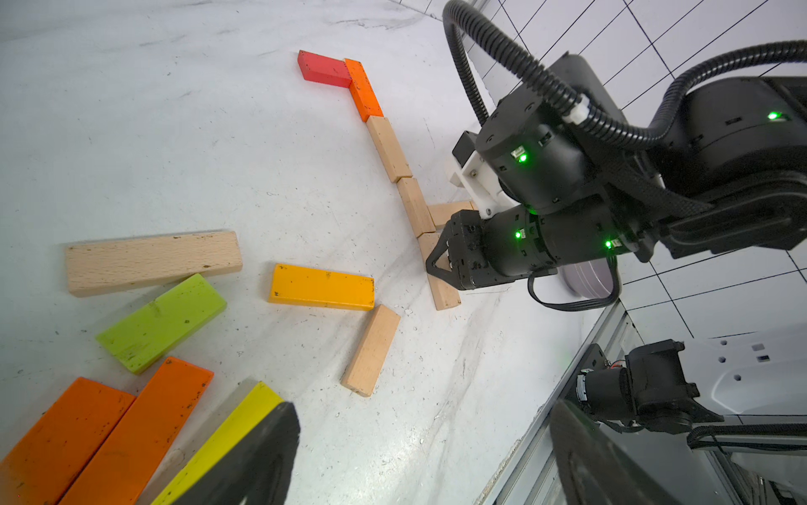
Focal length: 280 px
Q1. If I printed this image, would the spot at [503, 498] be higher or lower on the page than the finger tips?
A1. lower

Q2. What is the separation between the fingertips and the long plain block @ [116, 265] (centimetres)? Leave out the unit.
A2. 21.7

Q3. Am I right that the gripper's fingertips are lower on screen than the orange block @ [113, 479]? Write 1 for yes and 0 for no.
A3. 0

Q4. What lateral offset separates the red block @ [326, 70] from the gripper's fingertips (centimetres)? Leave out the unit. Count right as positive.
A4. -11.4

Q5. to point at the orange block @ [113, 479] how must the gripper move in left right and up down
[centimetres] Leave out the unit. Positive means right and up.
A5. -16.1, -7.9

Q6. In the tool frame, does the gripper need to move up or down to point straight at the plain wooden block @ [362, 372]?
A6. down

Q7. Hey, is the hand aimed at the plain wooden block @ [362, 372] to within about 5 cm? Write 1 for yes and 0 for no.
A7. 0

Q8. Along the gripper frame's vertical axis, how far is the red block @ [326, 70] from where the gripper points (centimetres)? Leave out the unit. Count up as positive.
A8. 11.9

